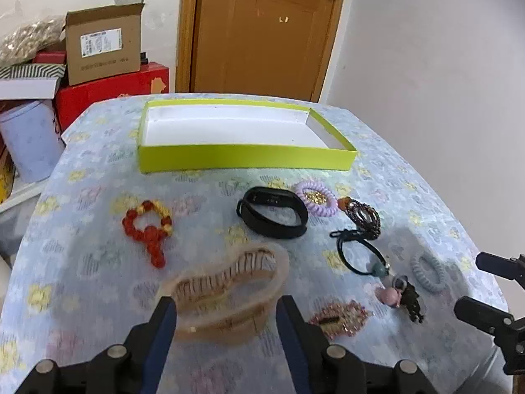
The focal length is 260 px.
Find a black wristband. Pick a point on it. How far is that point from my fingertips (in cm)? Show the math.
Where the fingertips would meet: at (224, 301), depth: about 13.1 cm
Black wristband: at (259, 223), depth: about 20.9 cm
Ahead = object depth - fingertip depth = 20.9 - 13.1 = 7.8 cm
Right of the fingertips: about 2.9 cm
Down from the fingertips: about -4.4 cm
Total distance = sqrt(ahead^2 + right^2 + down^2) = sqrt(7.8^2 + 2.9^2 + (-4.4)^2) = 9.4 cm
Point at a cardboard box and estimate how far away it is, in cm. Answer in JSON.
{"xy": [102, 35], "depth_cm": 51.0}
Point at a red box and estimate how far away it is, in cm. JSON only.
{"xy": [72, 99], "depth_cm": 59.0}
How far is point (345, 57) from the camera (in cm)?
108.2
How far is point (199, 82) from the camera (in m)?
0.910
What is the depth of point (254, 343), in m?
0.151
